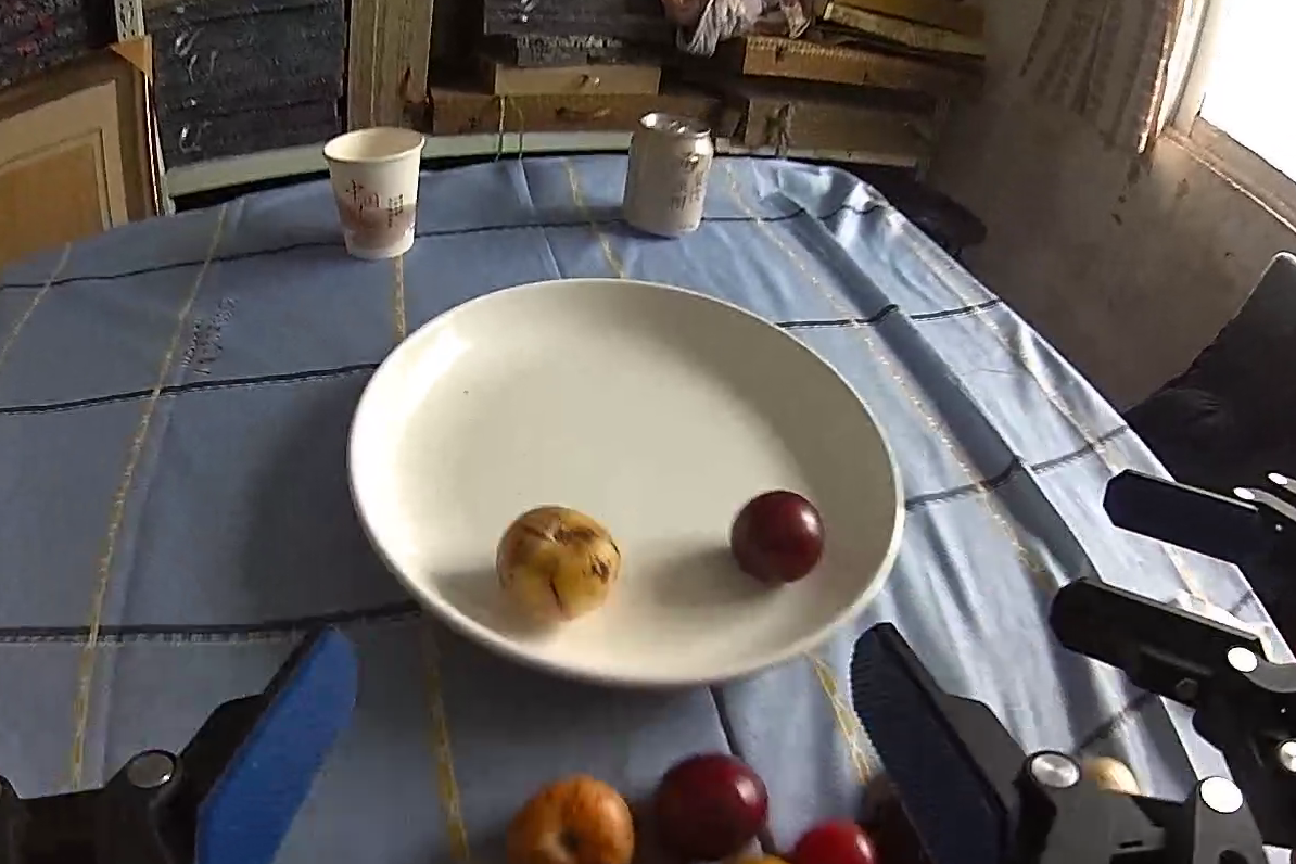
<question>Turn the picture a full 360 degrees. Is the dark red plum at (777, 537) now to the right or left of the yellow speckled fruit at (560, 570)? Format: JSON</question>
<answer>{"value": "right"}</answer>
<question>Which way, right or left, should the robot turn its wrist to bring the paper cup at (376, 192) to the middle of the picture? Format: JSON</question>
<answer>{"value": "left"}</answer>
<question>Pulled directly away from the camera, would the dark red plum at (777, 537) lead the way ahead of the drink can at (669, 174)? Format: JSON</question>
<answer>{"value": "no"}</answer>
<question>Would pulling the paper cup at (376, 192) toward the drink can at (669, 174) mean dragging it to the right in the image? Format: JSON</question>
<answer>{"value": "yes"}</answer>
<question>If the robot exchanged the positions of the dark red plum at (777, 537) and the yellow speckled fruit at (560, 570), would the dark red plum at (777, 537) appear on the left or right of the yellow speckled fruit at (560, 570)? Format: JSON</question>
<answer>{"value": "left"}</answer>
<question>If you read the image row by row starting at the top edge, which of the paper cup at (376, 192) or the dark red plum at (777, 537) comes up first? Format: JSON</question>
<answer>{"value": "the paper cup"}</answer>
